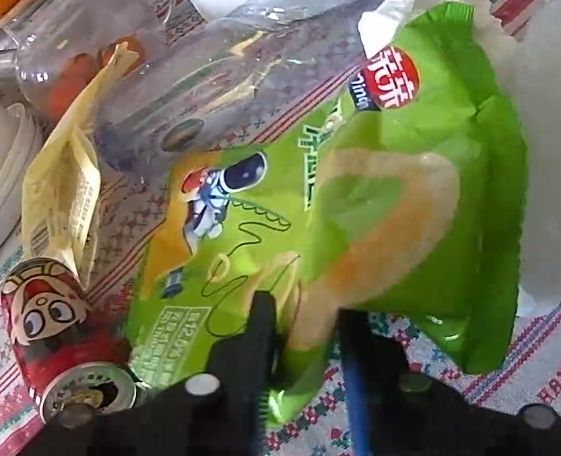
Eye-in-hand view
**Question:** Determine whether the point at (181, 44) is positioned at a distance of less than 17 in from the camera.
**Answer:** yes

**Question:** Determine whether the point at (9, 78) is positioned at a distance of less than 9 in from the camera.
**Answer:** no

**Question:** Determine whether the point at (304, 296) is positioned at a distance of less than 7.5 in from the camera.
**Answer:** yes

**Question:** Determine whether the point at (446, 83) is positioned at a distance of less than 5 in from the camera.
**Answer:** yes

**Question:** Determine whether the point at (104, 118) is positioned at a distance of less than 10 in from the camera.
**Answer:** yes

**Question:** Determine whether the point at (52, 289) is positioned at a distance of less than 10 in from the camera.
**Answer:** yes

